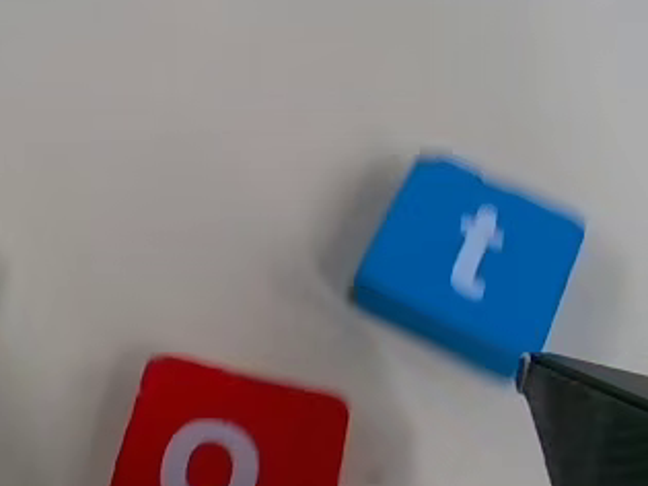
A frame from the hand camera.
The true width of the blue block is 3.2 cm.
